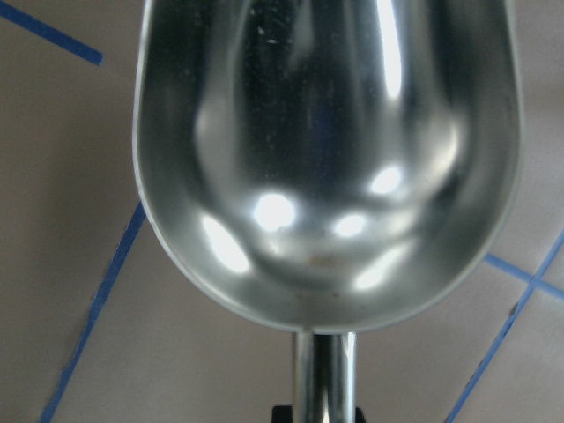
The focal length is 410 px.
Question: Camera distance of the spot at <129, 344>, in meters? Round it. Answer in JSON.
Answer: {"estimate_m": 0.36}

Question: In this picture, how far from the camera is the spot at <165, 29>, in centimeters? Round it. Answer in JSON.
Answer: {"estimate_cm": 14}

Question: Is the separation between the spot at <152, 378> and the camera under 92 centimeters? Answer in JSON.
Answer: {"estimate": true}

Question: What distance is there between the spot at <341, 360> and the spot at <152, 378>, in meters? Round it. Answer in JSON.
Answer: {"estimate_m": 0.31}

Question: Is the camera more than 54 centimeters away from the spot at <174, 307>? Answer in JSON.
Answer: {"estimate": false}

